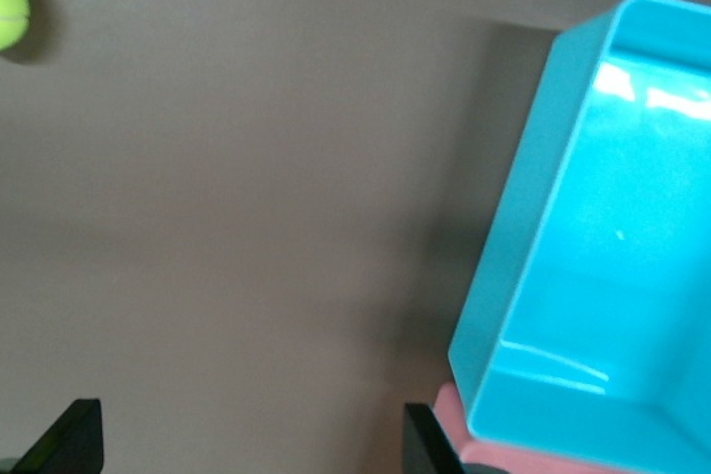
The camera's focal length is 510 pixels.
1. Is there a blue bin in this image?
Yep.
